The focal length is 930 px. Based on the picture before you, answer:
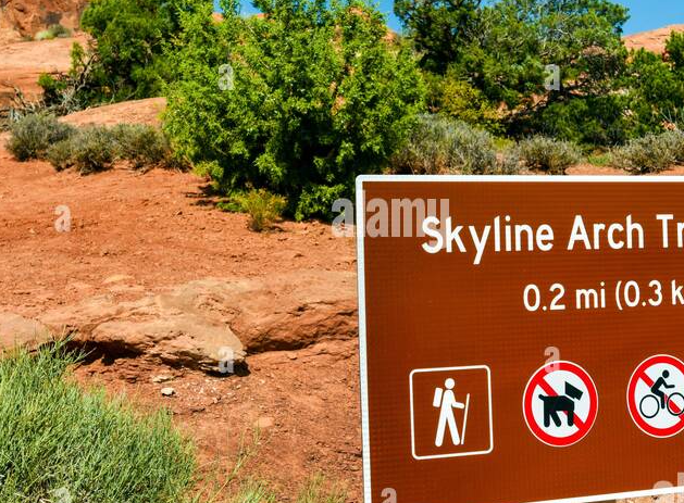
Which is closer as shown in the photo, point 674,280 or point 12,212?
point 674,280

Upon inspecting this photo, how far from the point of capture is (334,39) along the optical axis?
404 inches

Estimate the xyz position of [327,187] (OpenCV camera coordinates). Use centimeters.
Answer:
(-14, -65, 950)

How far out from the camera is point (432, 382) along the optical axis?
2.53m

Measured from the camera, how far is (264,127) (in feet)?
31.0

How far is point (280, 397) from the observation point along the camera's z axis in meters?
6.34

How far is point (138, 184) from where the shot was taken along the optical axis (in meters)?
11.3

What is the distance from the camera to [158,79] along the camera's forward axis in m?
21.0

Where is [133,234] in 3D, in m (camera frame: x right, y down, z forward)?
(-1.90, -0.16, 8.58)

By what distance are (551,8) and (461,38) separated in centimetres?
516

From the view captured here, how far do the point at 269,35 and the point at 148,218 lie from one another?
7.49 feet

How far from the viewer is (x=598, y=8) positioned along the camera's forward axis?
2705 centimetres

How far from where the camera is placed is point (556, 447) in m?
2.59

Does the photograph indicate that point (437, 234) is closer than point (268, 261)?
Yes

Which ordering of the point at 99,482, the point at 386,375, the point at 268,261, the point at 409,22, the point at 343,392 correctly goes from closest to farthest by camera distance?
the point at 386,375, the point at 99,482, the point at 343,392, the point at 268,261, the point at 409,22

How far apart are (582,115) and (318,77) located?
14.8 metres

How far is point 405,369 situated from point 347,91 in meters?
7.23

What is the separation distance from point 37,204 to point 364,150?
3.64m

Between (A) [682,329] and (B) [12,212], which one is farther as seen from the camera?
(B) [12,212]

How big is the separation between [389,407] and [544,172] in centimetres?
1036

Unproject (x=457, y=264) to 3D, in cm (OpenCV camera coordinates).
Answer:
(32, 4, 259)

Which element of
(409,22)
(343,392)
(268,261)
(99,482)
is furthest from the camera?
(409,22)

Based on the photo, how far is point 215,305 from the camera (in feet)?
21.4
